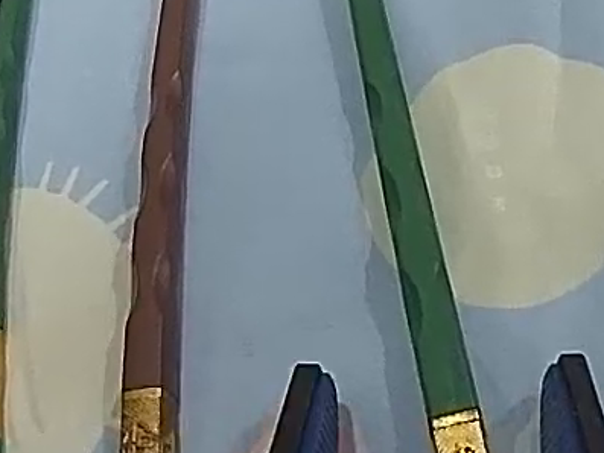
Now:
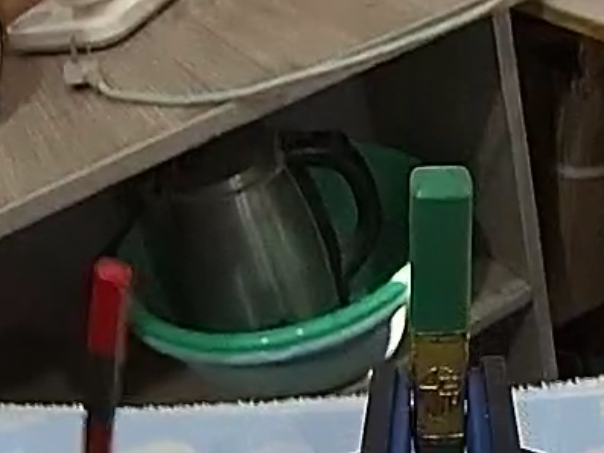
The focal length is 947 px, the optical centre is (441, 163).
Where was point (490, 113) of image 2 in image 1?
out of view
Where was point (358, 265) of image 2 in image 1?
out of view
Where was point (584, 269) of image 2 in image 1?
out of view
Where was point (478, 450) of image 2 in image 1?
on the gripper
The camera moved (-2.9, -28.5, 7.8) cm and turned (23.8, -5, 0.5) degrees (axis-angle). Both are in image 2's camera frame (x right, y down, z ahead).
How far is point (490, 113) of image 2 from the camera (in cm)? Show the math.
Match in image 1: out of view, so can't triangulate
Depth by eye ≈ 89.8 cm
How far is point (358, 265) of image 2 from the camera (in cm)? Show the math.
Match in image 1: out of view, so can't triangulate
Depth by eye ≈ 93.7 cm
